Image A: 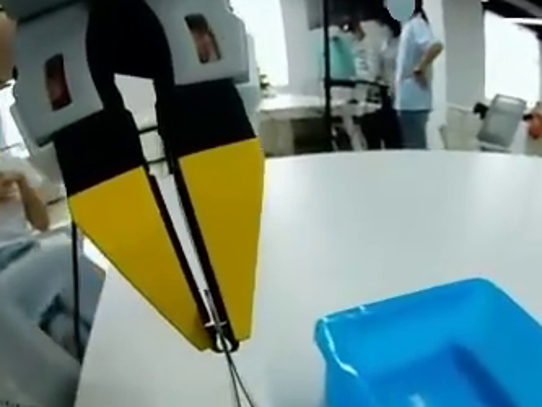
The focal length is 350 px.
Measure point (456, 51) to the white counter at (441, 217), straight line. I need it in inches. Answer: Around 150.2 inches
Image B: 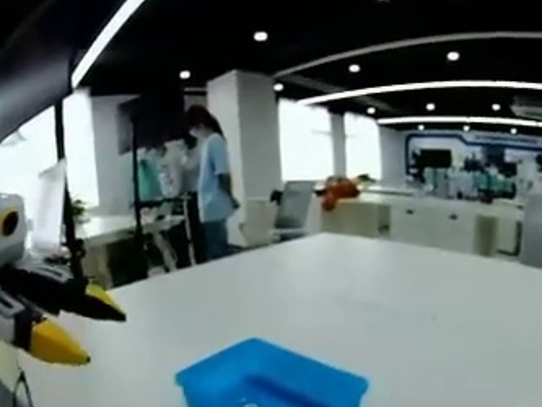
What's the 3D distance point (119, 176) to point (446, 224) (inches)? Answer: Around 150.9 inches
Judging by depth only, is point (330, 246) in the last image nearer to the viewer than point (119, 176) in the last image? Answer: Yes
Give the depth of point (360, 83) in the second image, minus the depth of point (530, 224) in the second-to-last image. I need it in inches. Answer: 187.2 inches
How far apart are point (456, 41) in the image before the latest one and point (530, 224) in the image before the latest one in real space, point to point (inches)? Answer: Around 148.9 inches
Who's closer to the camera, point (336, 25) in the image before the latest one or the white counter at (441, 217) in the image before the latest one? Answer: The white counter at (441, 217) in the image before the latest one
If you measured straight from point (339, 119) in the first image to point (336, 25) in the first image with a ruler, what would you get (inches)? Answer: Around 29.0 inches
